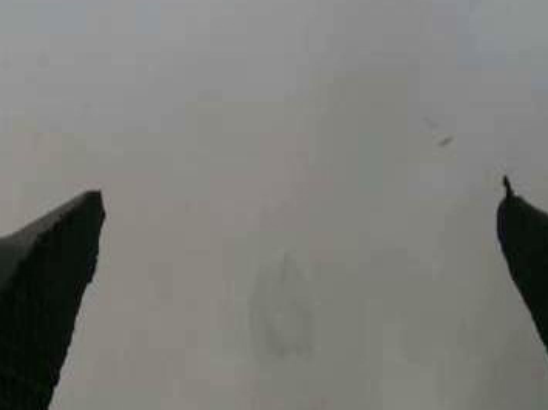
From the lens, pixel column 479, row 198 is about 18.7 in away.
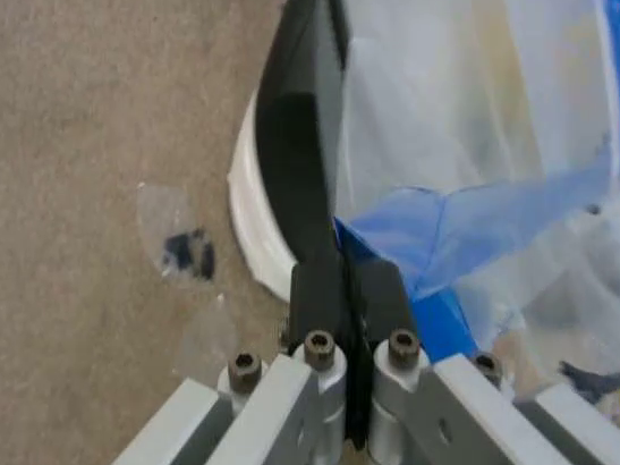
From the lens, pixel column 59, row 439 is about 14.9 in away.
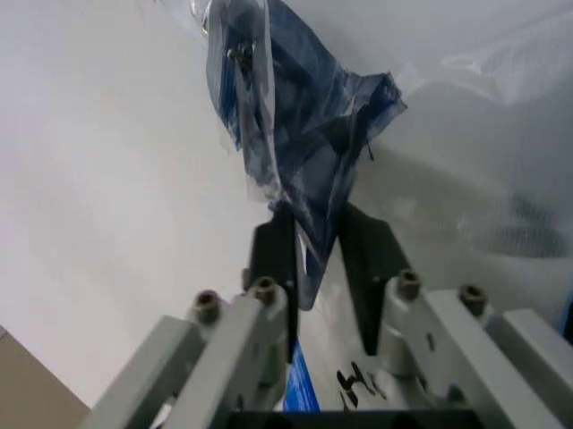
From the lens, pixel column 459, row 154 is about 5.6 in away.
